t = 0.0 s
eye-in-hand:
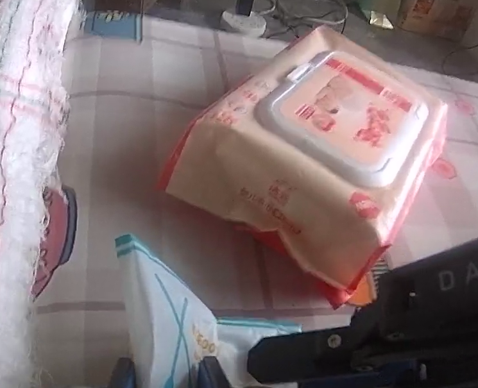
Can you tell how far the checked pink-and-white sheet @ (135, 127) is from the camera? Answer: 277 millimeters
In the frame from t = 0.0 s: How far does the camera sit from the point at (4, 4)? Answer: 281 millimeters
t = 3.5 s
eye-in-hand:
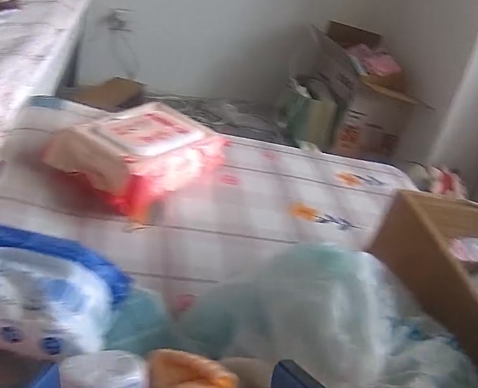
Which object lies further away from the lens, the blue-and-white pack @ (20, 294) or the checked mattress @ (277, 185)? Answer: the checked mattress
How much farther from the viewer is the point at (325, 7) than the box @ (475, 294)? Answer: 1630 millimeters
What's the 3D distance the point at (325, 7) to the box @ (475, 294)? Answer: 1858 millimeters
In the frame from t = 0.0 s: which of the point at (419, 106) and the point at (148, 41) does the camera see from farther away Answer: the point at (148, 41)
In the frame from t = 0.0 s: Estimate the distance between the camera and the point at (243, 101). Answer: 245 millimeters
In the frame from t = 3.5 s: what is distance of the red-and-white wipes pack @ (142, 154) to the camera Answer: 458 millimeters
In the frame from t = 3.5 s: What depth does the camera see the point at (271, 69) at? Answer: 2035 millimeters
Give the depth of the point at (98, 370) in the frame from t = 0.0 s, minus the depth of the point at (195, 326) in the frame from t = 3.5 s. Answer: -138 millimeters
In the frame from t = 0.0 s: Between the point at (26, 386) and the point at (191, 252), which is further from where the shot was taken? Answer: the point at (191, 252)
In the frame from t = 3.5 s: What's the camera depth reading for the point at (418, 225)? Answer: 364 millimeters
